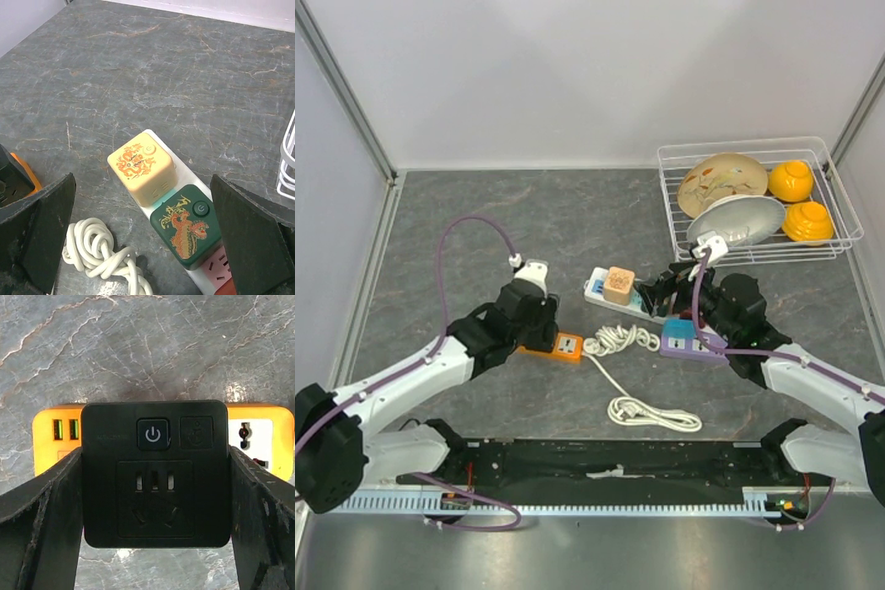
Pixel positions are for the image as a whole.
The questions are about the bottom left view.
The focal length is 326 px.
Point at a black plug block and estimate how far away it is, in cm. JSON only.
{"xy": [166, 526], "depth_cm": 12.8}
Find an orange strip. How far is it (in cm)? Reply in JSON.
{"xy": [51, 451], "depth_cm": 18.8}
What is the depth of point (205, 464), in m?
0.13
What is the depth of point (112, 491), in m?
0.13
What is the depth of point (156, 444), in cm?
12.7
